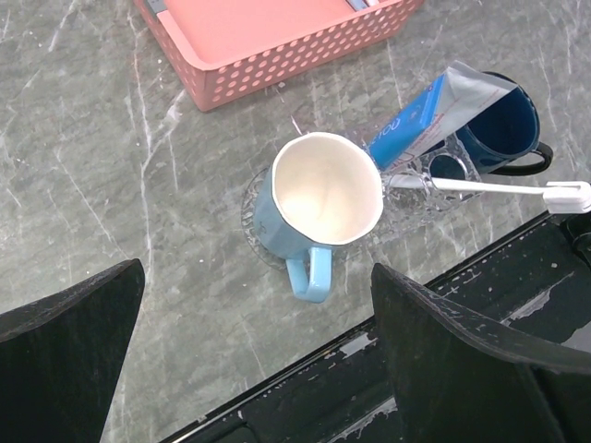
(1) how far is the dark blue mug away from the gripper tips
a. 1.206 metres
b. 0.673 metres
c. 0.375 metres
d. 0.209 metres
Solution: c
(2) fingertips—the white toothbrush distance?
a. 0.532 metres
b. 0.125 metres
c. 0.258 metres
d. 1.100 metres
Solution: c
